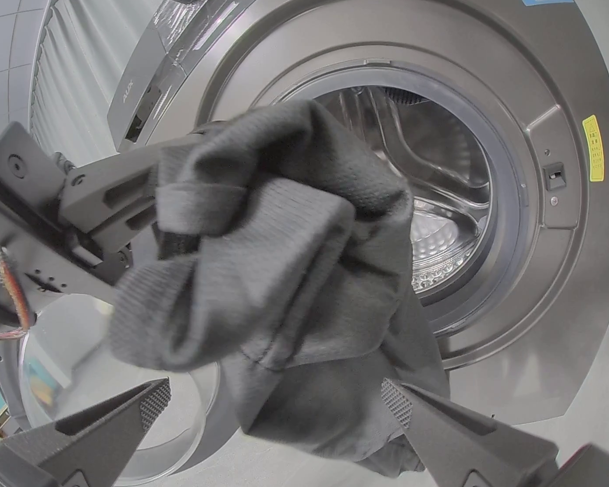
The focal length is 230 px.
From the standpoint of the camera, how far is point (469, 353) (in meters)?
0.247

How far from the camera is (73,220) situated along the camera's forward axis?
2.57 inches

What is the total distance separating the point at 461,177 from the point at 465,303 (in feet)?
1.017

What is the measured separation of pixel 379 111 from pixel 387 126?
0.033 metres

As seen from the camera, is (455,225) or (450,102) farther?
(455,225)

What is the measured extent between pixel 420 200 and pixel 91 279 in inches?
21.22

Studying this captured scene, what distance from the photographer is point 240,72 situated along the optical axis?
0.202m

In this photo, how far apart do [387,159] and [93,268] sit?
19.60 inches

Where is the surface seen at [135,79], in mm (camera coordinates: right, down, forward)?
(-222, -238, 226)

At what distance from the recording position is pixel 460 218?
0.456m

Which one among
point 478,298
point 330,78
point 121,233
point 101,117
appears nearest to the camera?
point 121,233

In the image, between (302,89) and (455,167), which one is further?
(455,167)

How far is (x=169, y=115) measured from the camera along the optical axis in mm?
244

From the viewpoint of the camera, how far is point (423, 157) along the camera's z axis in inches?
16.65

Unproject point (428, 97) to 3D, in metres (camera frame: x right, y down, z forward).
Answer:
(0.101, -0.117, 0.158)

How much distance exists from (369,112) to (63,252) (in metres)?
0.497

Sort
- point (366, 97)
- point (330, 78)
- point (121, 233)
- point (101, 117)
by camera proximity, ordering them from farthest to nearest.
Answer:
point (101, 117) → point (366, 97) → point (330, 78) → point (121, 233)

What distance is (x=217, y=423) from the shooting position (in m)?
0.273

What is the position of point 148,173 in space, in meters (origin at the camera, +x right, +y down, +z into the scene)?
(-0.061, -0.030, 0.077)

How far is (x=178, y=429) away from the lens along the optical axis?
254mm

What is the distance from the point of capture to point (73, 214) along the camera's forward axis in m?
0.064

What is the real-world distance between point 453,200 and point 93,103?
177.1 centimetres

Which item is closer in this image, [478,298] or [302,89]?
[302,89]
